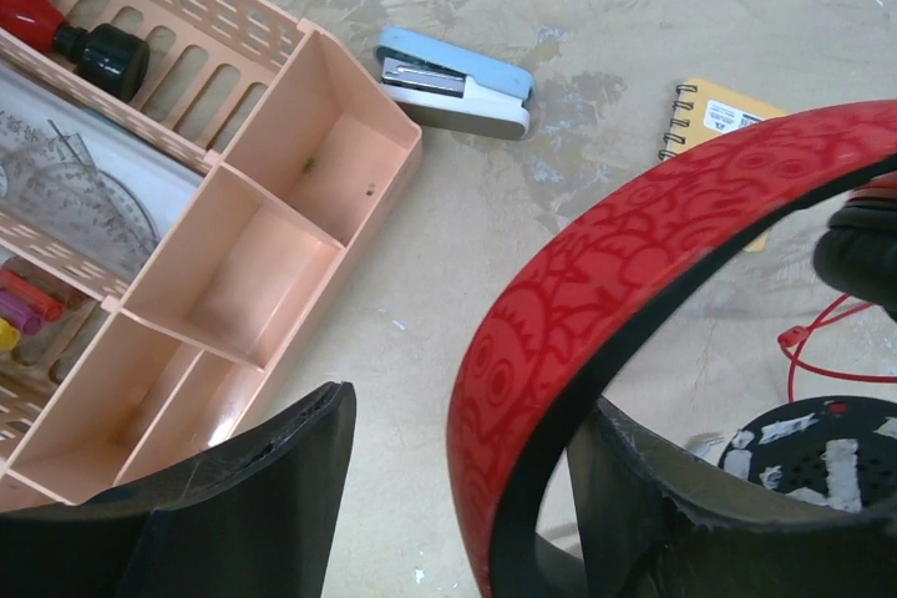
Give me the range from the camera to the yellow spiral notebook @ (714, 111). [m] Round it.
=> 0.36 m from the camera.
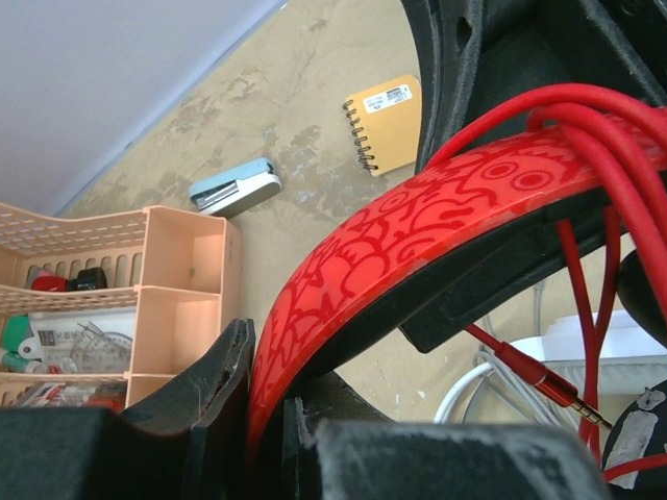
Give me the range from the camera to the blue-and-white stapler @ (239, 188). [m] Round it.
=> 0.50 m from the camera.
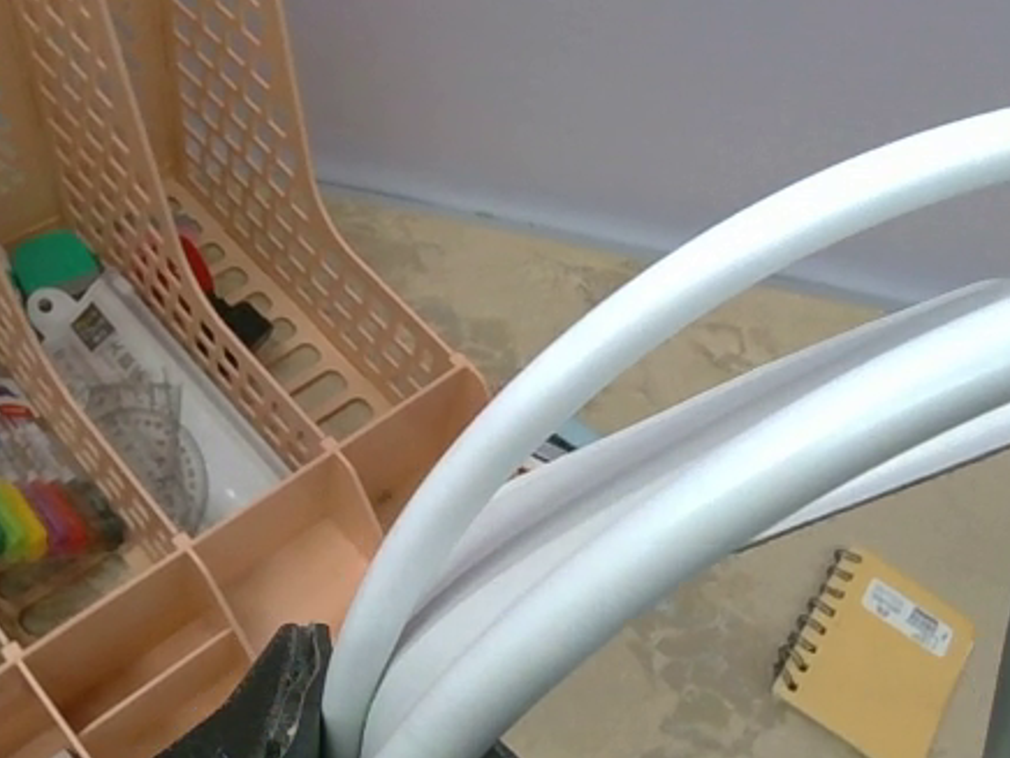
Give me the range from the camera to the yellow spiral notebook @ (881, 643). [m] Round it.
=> 0.53 m from the camera.
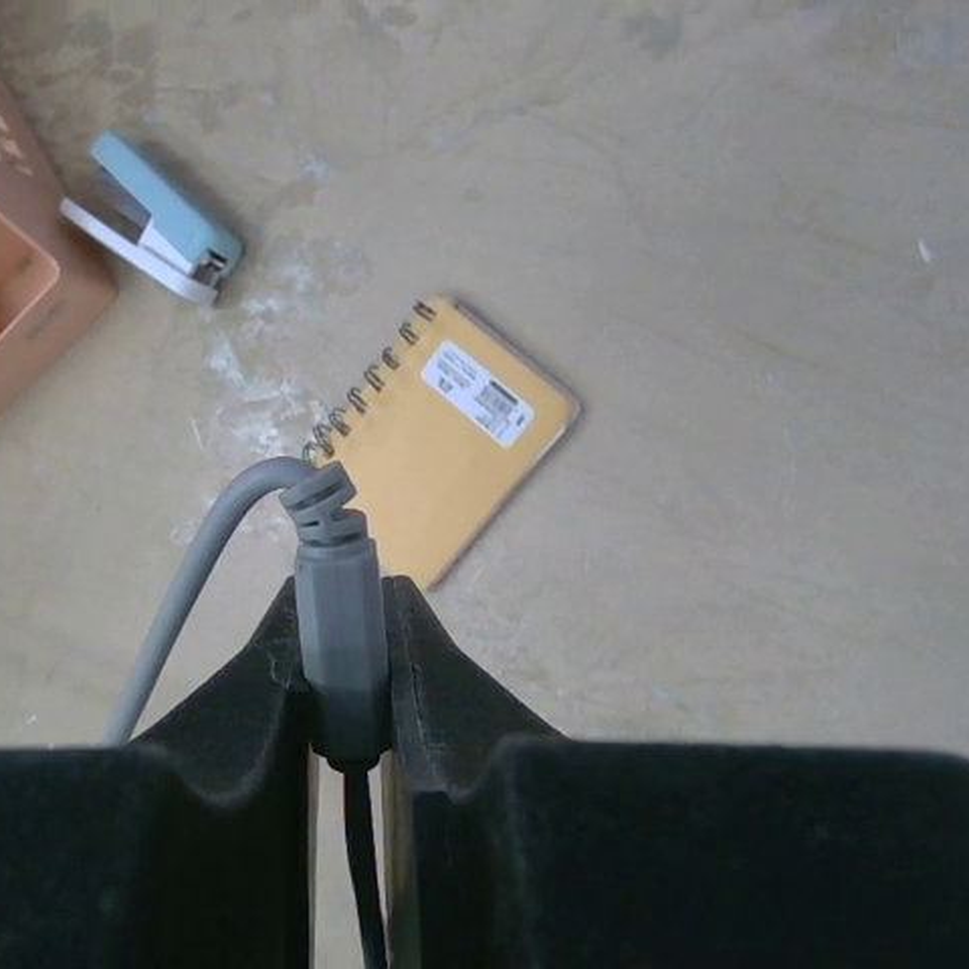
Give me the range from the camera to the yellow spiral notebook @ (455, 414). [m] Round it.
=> 0.37 m from the camera.
